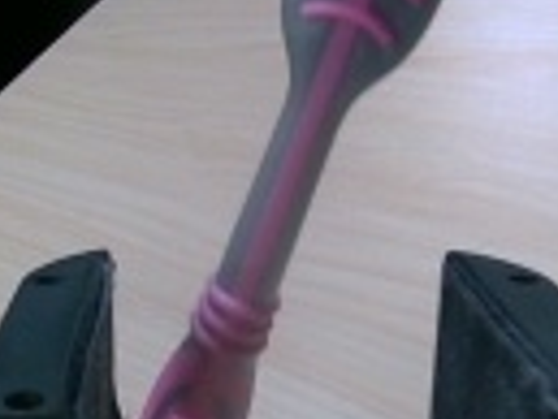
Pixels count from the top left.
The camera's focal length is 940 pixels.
1. Check whether the distance from the camera to pixel column 309, row 252 is below 0.2 metres.
[A] Yes [B] No
[B]
2. How far back is pixel column 127, row 75 relative to pixel column 365, row 2, as seen by the camera?
[A] 0.459 metres [B] 0.669 metres [C] 0.973 metres
[A]
3. Given pixel column 542, row 209 and pixel column 443, row 10, return the one farther from the camera.
[A] pixel column 542, row 209 [B] pixel column 443, row 10
[B]
4. Depth to pixel column 287, row 161, please.
[A] 0.051 metres [B] 0.092 metres
[B]
5. Depth reading at pixel column 374, row 97?
[A] 0.436 metres [B] 0.665 metres
[A]
